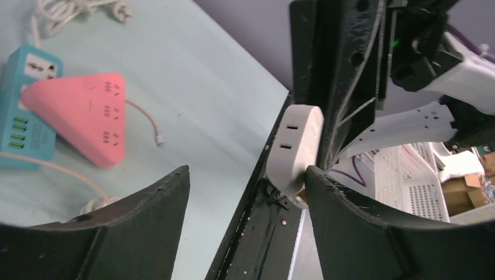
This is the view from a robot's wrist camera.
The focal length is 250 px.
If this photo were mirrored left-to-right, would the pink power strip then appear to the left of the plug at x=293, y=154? No.
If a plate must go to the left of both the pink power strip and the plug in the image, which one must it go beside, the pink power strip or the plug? The pink power strip.
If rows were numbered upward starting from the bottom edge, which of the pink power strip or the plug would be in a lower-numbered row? The plug.
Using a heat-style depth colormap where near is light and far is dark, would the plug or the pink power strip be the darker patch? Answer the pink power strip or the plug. The pink power strip.
